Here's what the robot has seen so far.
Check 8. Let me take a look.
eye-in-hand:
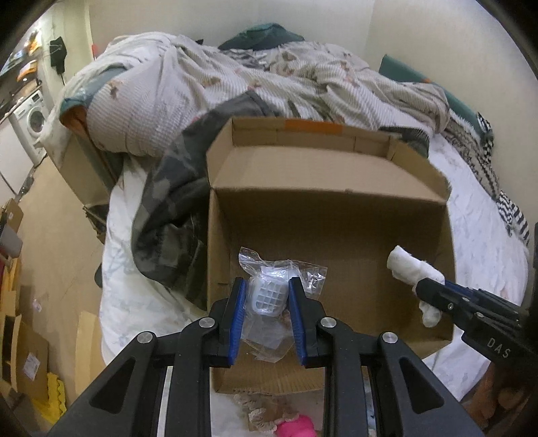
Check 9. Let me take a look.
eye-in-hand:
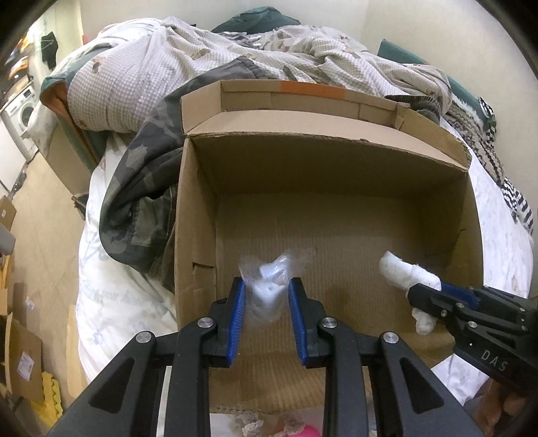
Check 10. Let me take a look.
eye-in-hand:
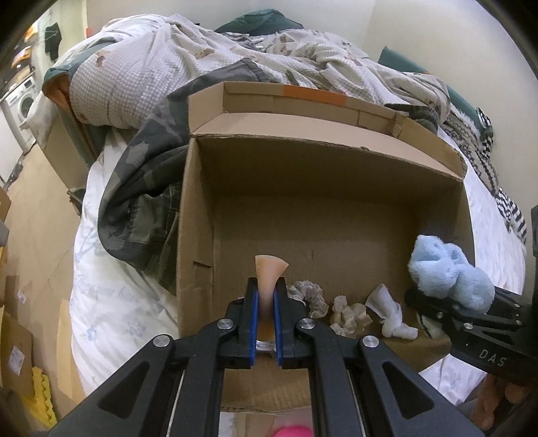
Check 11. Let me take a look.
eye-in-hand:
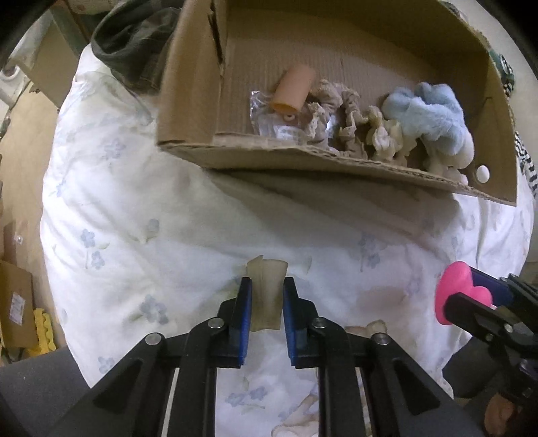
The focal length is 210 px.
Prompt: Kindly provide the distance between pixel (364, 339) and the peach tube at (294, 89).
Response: As the crow flies, pixel (364, 339) to the peach tube at (294, 89) is 15.7 cm.

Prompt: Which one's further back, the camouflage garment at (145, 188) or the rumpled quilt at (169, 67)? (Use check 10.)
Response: Depth comparison of the camouflage garment at (145, 188) and the rumpled quilt at (169, 67): the farther is the rumpled quilt.

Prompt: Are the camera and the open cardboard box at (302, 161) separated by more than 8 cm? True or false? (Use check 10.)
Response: True.

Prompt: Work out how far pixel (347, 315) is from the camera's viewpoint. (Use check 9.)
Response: Pixel (347, 315) lies at roughly 20.0 cm from the camera.

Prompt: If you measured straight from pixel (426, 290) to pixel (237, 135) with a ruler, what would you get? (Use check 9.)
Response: Pixel (237, 135) lies at a distance from pixel (426, 290) of about 17.7 cm.

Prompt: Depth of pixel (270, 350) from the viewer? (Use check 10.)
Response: From the look of it, pixel (270, 350) is 17.8 cm from the camera.

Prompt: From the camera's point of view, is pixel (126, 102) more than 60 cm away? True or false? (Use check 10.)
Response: False.

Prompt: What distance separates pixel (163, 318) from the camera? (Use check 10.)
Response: The depth of pixel (163, 318) is 18.6 cm.

